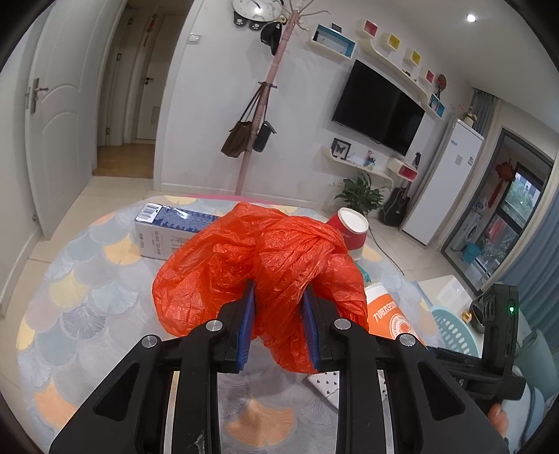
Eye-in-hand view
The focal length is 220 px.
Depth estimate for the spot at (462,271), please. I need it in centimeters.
237.0 centimeters
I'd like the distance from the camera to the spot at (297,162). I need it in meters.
1.851 meters
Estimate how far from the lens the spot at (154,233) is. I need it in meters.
0.211 meters
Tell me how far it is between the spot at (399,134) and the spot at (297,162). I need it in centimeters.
117.4 centimeters
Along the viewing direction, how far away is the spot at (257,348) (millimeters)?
196 millimeters
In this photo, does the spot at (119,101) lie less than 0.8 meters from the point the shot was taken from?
no
